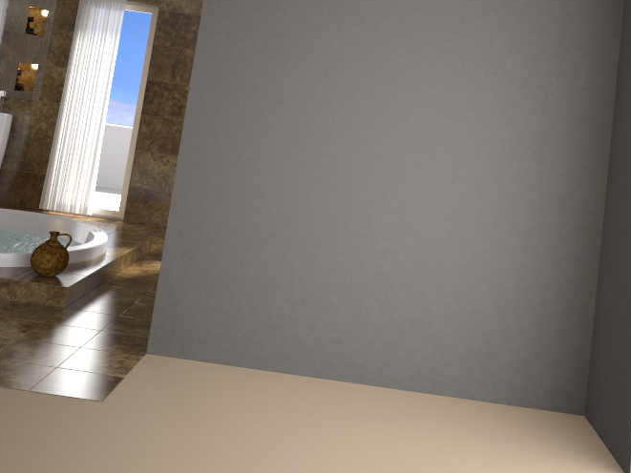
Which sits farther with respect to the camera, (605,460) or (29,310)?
(29,310)

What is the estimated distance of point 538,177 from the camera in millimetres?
4507

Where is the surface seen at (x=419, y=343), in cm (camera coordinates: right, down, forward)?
(56, 55, 468)

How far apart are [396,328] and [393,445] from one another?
2.64 ft

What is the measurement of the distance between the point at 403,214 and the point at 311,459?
1377 millimetres

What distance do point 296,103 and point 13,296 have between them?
219 cm

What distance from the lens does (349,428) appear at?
4112 millimetres

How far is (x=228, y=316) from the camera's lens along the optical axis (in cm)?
472

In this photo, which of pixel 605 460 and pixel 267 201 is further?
pixel 267 201

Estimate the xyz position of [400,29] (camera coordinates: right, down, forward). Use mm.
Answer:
(463, -1111, 4434)

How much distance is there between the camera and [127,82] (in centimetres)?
2300

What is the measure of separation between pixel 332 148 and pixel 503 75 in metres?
1.02

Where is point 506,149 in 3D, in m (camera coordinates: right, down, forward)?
(1.04, -0.45, 4.50)

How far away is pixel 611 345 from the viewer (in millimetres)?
4276

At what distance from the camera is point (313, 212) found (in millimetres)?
4611

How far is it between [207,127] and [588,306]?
2.26 metres

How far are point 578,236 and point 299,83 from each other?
172 centimetres

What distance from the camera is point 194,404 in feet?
13.7

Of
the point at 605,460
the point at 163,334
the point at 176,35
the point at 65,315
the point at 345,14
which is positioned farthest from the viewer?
the point at 176,35

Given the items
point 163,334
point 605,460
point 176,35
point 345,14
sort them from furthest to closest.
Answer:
1. point 176,35
2. point 163,334
3. point 345,14
4. point 605,460

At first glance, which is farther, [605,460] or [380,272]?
[380,272]

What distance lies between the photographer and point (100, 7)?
27.2ft

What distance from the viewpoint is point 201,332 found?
15.5 feet
